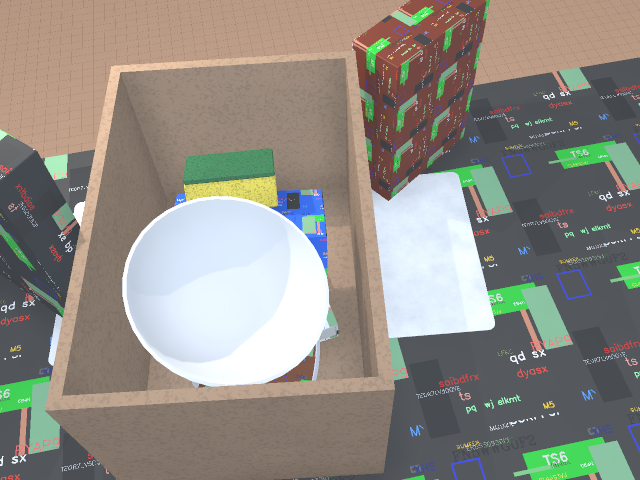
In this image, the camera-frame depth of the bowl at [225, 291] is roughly 0.614 m.
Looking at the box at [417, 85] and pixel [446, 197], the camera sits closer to the box at [417, 85].
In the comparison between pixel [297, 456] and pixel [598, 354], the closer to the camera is pixel [297, 456].
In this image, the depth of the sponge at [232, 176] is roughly 0.653 m.
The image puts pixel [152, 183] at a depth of 0.812 m.
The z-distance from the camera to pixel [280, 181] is 0.865 m.
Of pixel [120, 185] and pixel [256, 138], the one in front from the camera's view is pixel [120, 185].
